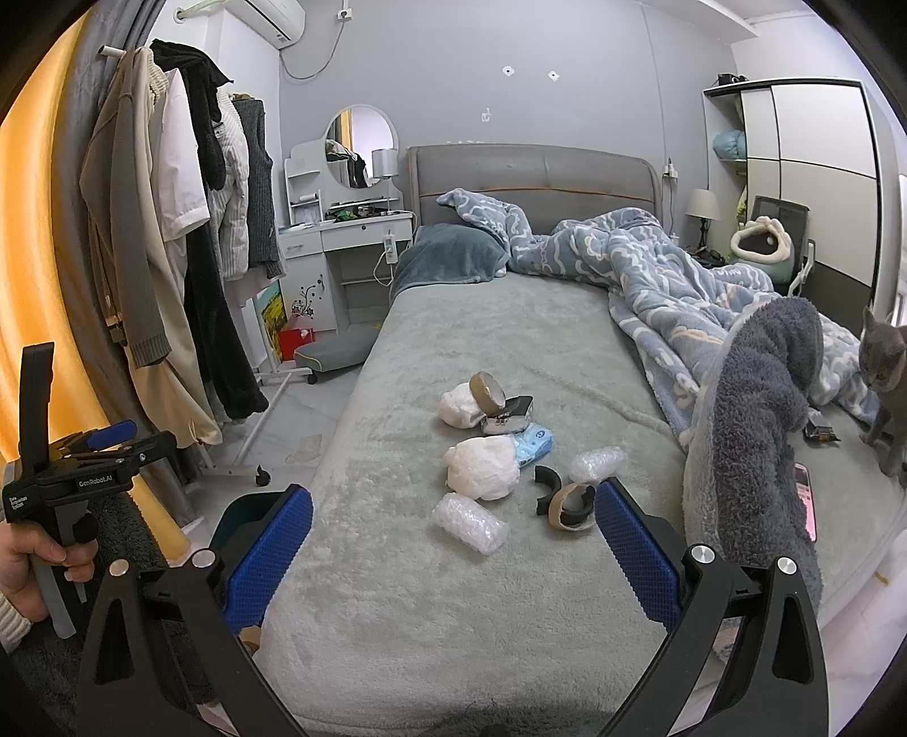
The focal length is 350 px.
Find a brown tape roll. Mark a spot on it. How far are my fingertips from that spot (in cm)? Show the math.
Where the fingertips would meet: at (455, 477), depth ≈ 12.9 cm
Brown tape roll: at (486, 390), depth ≈ 39.8 cm
Forward = object depth − fingertip depth = 39.8 − 12.9 = 26.9 cm
Right of the fingertips ≈ 3.8 cm
Down from the fingertips ≈ -2.7 cm
Straight-line distance = √(forward² + right² + down²) = √(26.9² + 3.8² + (-2.7)²) = 27.3 cm
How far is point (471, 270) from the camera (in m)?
1.17
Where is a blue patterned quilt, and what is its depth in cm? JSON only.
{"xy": [678, 308], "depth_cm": 53.1}
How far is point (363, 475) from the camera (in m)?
0.36
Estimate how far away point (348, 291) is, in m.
2.02
